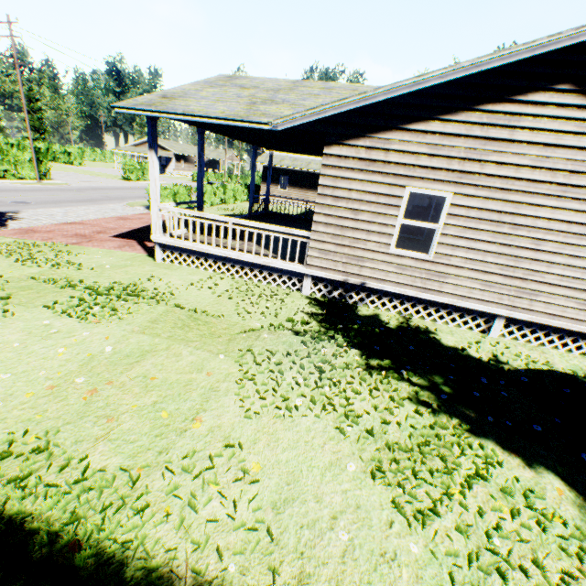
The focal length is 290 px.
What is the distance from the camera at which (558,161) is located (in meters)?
6.03

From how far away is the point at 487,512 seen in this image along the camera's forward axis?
2.65 metres

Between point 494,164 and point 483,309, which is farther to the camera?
point 483,309

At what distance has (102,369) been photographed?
3.94 metres

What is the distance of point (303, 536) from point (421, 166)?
7107 millimetres

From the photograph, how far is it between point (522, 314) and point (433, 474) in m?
6.04

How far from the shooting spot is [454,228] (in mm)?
6938

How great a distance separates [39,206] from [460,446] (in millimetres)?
24078

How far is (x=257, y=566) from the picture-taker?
209 centimetres

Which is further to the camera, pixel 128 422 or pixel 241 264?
pixel 241 264

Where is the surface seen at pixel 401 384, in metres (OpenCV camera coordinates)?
(1.56, 1.31, 4.22)

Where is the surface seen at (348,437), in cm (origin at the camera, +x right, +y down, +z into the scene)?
(61, 160, 324)

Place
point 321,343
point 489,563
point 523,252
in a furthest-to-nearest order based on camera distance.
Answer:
point 523,252, point 321,343, point 489,563

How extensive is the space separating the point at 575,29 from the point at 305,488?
318 inches

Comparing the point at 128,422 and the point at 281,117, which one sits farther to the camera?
the point at 281,117

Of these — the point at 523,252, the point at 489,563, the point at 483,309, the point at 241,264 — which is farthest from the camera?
the point at 241,264

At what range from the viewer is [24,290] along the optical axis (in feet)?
19.2

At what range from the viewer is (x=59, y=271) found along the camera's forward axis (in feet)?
24.1

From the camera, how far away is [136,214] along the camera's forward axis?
19.7 m

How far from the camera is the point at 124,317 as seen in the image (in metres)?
5.23

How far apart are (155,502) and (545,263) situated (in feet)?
27.8

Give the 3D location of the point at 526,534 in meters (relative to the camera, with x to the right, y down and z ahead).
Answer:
(2.01, 2.07, 2.52)

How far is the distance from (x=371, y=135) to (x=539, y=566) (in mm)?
7284
